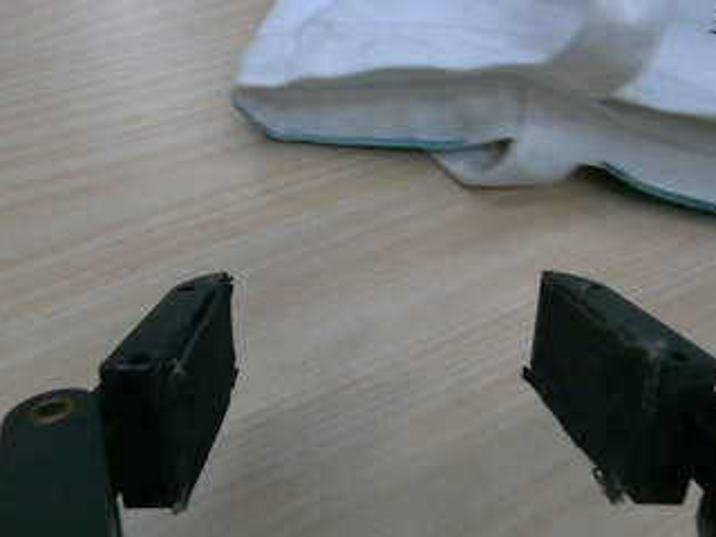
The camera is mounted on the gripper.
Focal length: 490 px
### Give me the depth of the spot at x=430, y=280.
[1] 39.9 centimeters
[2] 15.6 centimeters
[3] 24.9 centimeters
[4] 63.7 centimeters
2

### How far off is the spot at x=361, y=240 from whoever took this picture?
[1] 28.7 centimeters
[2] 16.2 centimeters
2

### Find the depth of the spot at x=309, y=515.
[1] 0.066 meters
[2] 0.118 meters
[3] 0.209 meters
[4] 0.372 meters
2

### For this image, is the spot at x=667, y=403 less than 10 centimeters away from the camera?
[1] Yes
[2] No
1

